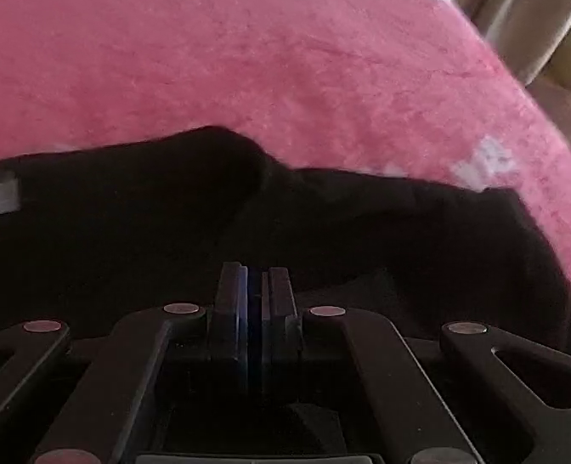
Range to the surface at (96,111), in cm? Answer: I'd say 24.8 centimetres.
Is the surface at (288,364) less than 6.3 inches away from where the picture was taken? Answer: Yes
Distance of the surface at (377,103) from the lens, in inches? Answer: I'd estimate 12.7 inches.
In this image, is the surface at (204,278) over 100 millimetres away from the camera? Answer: Yes
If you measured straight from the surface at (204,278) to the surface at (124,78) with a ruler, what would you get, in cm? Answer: It comes to 11.1 centimetres.
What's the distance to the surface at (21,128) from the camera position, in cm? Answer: The camera is 22.8 centimetres from the surface at (21,128).
